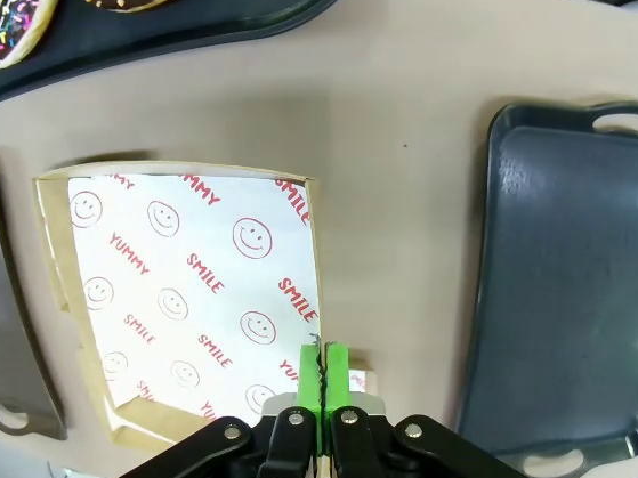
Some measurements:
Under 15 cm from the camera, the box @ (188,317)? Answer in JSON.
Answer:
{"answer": false}
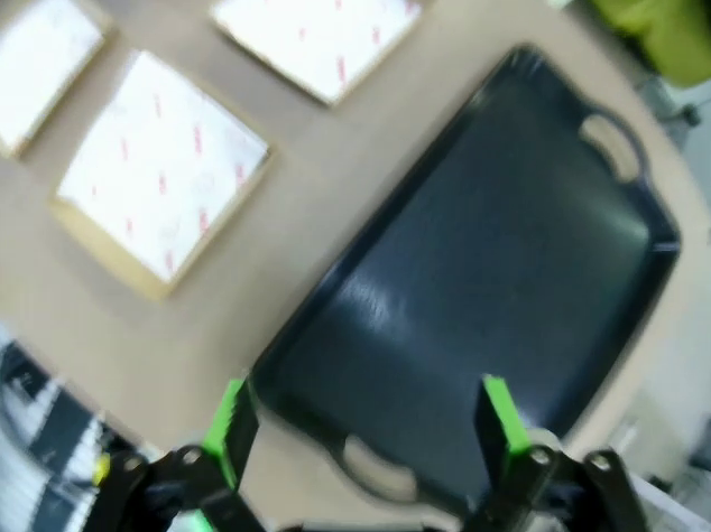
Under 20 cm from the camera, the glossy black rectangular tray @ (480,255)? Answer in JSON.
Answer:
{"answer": false}
